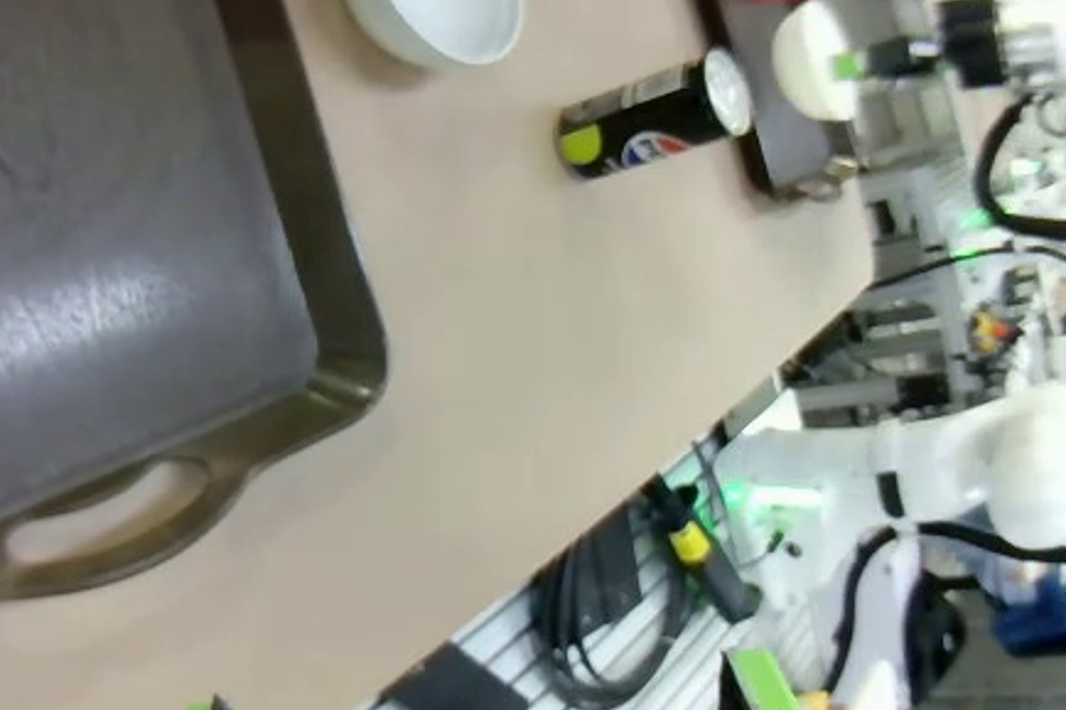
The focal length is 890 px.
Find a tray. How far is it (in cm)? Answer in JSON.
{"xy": [6, 244], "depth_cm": 29.6}
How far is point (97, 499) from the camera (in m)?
0.310
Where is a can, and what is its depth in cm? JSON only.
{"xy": [693, 104], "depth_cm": 48.0}
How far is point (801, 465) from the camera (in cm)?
94.1
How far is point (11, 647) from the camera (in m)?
0.279
